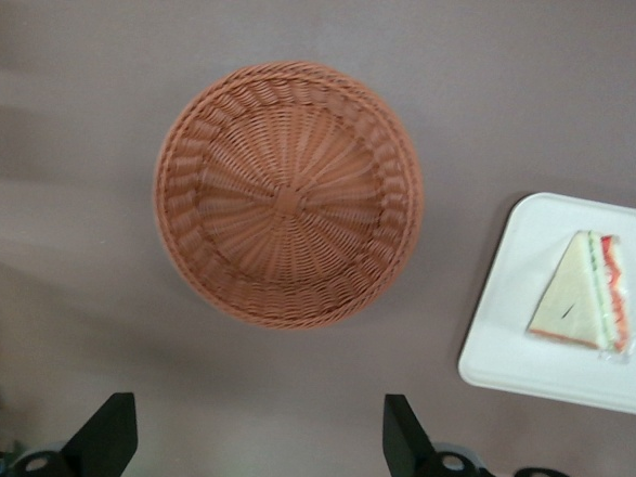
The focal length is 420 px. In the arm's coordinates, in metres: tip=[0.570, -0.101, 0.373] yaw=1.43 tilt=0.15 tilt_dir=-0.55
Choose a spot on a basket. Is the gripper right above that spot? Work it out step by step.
Basket: pixel (289, 195)
Spot straight below the gripper: (299, 221)
Error right in the picture: about -0.011 m
Error up in the picture: about 0.031 m
Picture right, in the arm's axes = (cos(yaw), sin(yaw)) = (cos(1.43), sin(1.43)) = (0.140, 0.990)
Picture up, in the arm's axes = (-sin(yaw), cos(yaw)) = (-0.990, 0.140)
Move = error right * picture right + error up * picture up = -0.011 * (0.140, 0.990) + 0.031 * (-0.990, 0.140) = (-0.032, -0.007) m
New position = tip + move = (0.570, -0.101) + (-0.032, -0.007) = (0.538, -0.108) m
Length of the move = sqrt((-0.032)^2 + (-0.007)^2) = 0.033 m
Lined up (within 0.02 m)? 0.033 >= 0.02, so no
